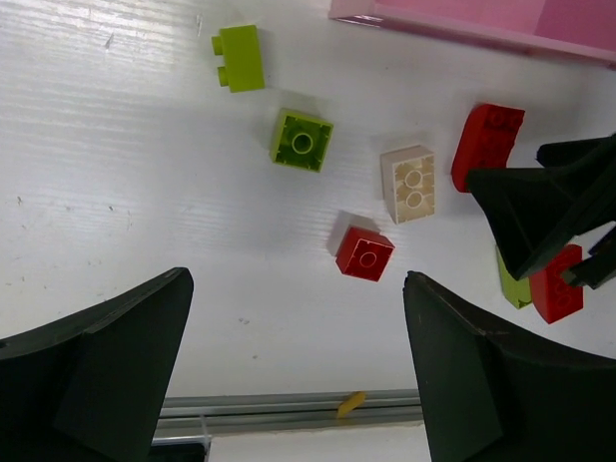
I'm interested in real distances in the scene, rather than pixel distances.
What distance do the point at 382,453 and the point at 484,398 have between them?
412 millimetres

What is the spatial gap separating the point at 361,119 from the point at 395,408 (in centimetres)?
30.4

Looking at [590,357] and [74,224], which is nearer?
[590,357]

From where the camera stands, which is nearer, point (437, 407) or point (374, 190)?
point (437, 407)

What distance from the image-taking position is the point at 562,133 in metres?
0.307

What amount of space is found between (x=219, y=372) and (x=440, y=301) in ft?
0.897

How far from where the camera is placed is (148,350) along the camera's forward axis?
10.9cm

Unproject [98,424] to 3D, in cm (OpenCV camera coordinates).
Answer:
(-4.5, 4.2, 8.4)

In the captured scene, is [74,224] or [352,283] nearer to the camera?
[74,224]

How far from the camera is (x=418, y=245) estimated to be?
323 millimetres

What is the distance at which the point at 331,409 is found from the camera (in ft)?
1.277

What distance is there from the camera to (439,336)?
10.6cm

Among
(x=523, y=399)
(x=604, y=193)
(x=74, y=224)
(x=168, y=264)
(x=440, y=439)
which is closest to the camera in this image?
(x=523, y=399)

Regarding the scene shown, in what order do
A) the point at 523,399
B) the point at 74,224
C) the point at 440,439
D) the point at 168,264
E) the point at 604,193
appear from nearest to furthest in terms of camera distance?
the point at 523,399
the point at 440,439
the point at 604,193
the point at 74,224
the point at 168,264

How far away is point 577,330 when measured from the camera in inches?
16.57

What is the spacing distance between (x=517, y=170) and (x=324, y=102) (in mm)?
124

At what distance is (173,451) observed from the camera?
0.358m

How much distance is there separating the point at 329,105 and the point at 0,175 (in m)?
0.206

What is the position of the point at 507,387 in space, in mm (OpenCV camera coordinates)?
(36, 29, 71)

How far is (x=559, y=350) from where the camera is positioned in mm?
76

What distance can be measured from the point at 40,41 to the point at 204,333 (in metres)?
0.220

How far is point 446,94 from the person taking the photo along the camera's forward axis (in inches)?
10.71

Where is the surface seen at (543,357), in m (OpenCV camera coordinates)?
(0.041, 0.022, 0.068)
